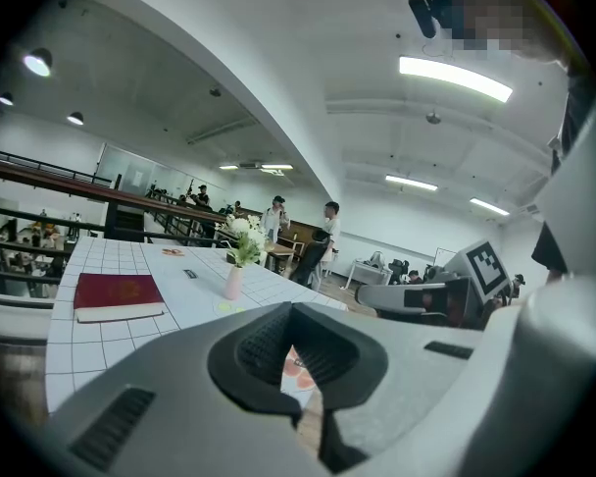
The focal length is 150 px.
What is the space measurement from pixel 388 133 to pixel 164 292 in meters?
3.82

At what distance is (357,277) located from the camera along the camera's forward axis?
413.5cm

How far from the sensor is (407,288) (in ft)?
0.46

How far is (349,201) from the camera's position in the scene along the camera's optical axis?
177.88 inches

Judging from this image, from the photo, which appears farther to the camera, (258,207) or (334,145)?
(258,207)

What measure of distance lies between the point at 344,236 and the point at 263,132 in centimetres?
373.7

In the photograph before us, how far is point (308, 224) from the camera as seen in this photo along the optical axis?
490.8cm

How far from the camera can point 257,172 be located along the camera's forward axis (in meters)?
5.26

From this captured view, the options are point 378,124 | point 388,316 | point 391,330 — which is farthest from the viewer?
point 378,124

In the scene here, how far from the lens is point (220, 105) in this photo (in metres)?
2.32

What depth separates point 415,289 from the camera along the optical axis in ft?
0.45

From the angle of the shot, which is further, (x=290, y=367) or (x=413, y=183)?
(x=413, y=183)

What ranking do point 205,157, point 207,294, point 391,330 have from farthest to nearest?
point 205,157, point 207,294, point 391,330

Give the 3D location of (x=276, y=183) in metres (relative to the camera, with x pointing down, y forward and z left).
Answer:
(-2.074, 5.269, 0.783)

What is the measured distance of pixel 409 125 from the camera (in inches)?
75.60

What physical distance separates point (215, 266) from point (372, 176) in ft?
15.35

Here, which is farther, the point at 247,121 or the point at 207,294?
the point at 247,121

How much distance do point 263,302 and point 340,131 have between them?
3.60 meters

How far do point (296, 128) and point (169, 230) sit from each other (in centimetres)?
347.9

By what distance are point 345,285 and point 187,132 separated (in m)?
6.82

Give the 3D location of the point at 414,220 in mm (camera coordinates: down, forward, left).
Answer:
(-524, 3851, -3542)

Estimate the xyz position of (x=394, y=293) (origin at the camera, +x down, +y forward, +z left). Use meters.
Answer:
(0.062, 0.143, -0.107)

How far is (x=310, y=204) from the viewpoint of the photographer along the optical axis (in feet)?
16.25
